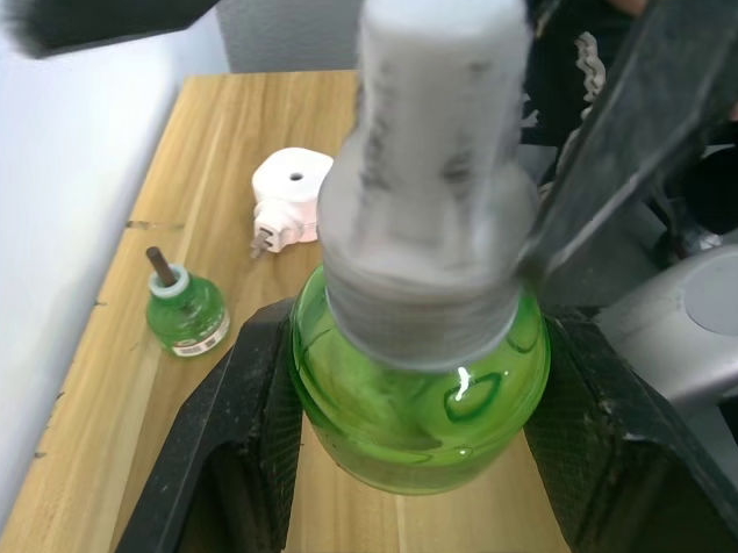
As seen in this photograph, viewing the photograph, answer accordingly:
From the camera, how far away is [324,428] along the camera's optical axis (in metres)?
0.07

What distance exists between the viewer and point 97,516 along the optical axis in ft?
0.72

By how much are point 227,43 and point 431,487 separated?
30.55 inches

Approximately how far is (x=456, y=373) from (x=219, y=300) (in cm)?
23.5

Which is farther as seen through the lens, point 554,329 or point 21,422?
point 21,422

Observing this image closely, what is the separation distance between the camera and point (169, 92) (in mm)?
475

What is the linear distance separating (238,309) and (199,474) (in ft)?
0.80

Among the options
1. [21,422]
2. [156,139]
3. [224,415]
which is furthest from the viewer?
[156,139]

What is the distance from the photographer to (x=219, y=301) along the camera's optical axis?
10.75 inches

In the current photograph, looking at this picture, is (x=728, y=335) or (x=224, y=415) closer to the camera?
(x=224, y=415)

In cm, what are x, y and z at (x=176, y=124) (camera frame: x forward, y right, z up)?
(42.8, -18.2, 14.3)

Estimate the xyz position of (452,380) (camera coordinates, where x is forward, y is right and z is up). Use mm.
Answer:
(62, 11, -14)

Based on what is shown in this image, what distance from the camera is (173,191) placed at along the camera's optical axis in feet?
1.21

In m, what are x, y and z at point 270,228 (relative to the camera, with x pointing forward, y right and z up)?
(0.311, -0.067, 0.033)

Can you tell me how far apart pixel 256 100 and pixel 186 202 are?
14.6 cm

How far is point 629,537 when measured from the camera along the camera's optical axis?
0.06 metres

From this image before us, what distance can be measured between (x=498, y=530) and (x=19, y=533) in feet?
0.75

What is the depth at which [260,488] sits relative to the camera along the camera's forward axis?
0.201 feet

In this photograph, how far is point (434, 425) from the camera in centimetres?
6.3

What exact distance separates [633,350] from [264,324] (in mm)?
342

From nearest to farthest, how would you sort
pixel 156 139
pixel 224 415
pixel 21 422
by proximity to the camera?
pixel 224 415, pixel 21 422, pixel 156 139

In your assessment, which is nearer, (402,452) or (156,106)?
(402,452)

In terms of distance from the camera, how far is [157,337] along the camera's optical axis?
264 mm
